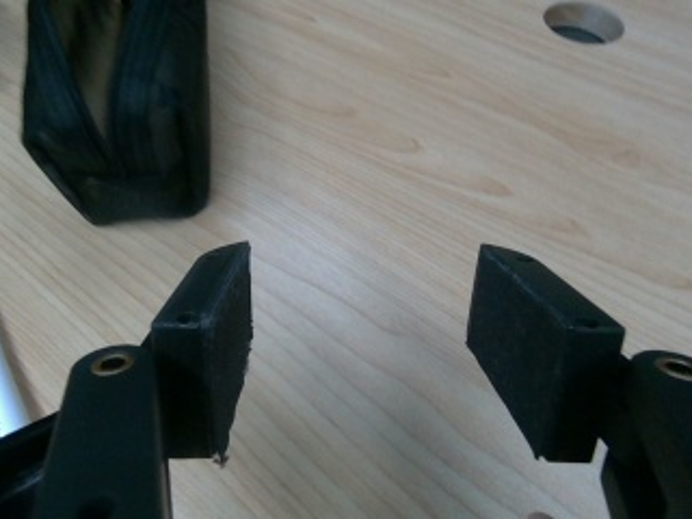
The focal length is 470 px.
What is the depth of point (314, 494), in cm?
15.6
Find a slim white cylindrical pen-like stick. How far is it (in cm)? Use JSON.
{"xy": [1, 407], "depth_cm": 16.0}
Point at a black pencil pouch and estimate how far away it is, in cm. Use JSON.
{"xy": [115, 111], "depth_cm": 17.2}
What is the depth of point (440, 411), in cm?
17.0
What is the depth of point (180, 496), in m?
0.155
